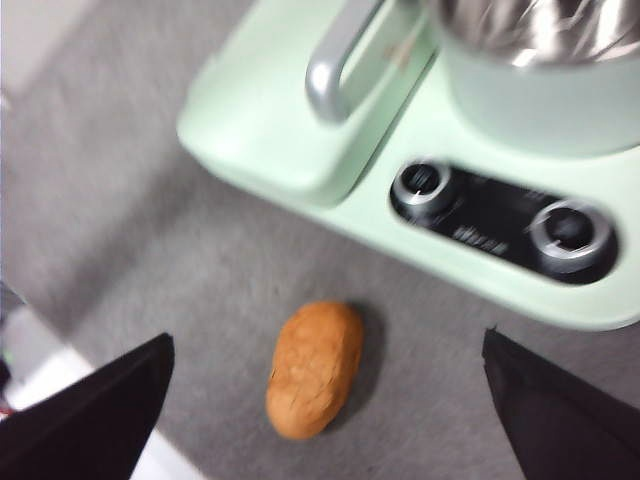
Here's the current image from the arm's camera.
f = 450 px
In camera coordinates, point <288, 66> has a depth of 0.349m.
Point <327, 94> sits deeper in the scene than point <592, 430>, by 0.208m.
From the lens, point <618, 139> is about 0.248m away.
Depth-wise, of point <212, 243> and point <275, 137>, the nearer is point <275, 137>.
